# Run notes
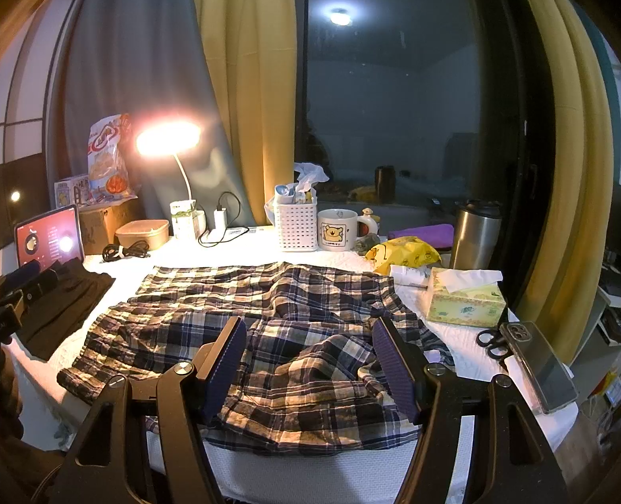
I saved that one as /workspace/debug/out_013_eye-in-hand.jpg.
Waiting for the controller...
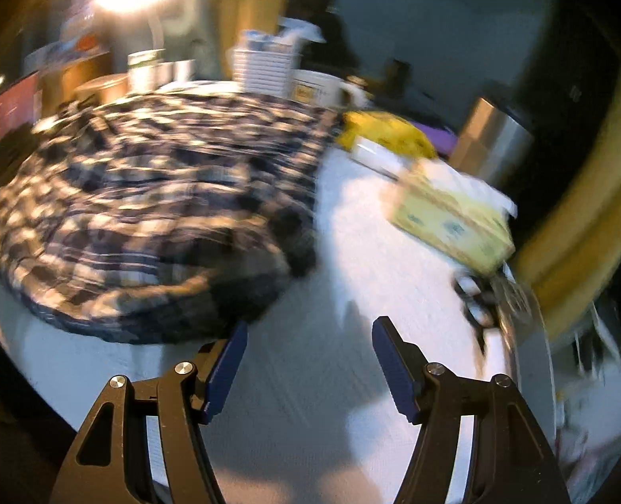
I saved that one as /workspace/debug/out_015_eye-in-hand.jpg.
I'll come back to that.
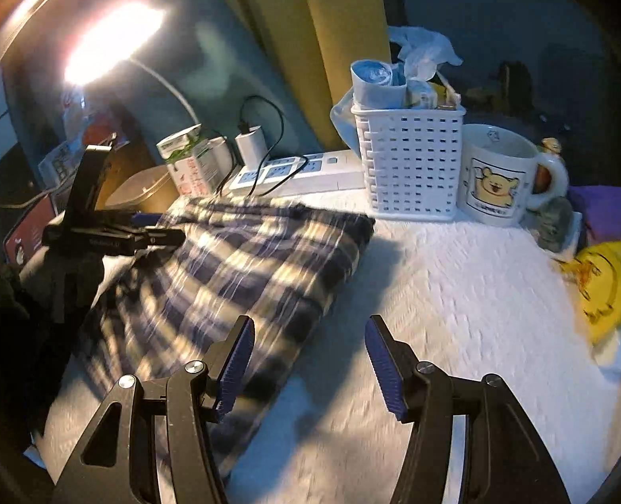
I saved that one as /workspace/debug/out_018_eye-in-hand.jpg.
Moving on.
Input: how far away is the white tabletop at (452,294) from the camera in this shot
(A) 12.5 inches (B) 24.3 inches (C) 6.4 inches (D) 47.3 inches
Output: (C)
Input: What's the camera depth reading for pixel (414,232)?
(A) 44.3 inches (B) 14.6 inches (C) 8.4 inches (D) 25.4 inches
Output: (C)
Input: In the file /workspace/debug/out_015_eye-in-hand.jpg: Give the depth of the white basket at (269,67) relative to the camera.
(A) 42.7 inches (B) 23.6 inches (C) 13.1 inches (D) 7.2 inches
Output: (C)
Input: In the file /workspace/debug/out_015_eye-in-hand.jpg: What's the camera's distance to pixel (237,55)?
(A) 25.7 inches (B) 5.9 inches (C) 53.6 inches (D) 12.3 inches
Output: (D)
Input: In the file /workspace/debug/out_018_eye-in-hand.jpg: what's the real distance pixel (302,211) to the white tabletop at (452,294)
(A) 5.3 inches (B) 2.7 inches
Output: (A)
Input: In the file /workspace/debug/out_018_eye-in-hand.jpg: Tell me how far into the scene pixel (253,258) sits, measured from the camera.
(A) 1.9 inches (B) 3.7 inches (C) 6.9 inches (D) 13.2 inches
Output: (C)
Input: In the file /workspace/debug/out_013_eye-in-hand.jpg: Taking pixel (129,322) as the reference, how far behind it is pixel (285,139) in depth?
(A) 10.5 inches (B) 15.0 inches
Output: (A)
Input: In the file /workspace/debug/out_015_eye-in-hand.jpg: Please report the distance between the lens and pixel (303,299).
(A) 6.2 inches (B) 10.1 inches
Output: (A)
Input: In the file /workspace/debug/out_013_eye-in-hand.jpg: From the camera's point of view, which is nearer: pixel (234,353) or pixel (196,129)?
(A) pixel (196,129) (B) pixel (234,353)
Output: (B)
